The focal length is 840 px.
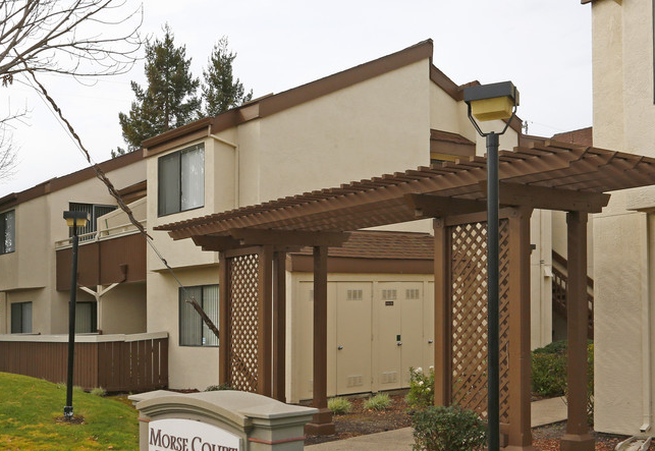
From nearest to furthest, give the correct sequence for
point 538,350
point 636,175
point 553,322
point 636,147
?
point 636,175
point 636,147
point 538,350
point 553,322

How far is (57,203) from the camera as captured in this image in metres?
26.3

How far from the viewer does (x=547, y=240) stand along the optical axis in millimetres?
21534

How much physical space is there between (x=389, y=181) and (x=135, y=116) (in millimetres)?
35222

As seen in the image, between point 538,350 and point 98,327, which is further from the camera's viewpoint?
point 98,327

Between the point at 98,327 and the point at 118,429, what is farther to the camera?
the point at 98,327

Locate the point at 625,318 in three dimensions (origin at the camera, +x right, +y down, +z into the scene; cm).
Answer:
(389, 121, 1115)

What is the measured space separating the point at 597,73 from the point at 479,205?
333 cm

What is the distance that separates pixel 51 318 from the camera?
2601 cm

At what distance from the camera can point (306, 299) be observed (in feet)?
56.2

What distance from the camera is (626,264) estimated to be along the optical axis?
11.2m

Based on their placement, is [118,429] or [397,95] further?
[397,95]

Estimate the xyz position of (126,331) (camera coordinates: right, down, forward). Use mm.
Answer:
(-5834, 3079, 24145)

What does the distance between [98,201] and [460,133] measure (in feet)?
39.2

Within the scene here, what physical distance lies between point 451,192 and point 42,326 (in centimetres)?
2009

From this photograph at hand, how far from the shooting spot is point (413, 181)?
924 cm

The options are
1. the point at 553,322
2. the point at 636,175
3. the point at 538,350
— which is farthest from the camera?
the point at 553,322

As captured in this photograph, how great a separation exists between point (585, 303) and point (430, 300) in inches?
389

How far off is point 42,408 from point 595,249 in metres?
8.88

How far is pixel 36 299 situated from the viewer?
2706 centimetres

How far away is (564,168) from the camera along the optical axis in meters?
7.85

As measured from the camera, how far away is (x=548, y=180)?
8910 mm

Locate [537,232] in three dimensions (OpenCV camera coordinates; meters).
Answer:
(5.25, 0.18, 21.30)
